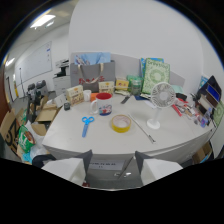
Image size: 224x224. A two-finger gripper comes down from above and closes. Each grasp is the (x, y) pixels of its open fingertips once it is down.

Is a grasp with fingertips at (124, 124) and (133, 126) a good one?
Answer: Yes

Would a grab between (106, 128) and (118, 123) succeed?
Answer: Yes

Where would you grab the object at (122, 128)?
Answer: [[125, 124], [132, 125]]

